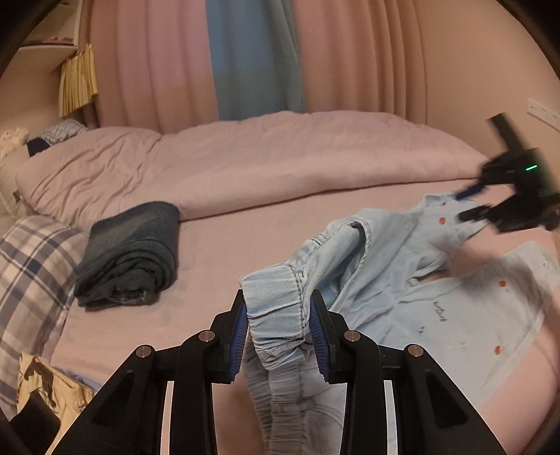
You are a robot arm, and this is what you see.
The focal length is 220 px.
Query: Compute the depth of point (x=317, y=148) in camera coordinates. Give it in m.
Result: 0.541 meters.
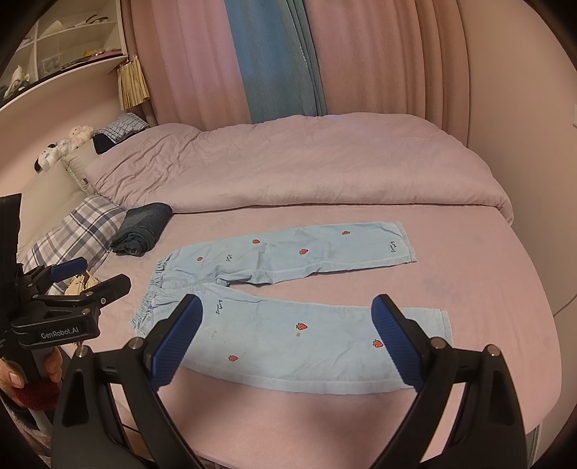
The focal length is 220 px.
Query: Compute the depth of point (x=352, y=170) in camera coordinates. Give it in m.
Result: 0.640 meters.
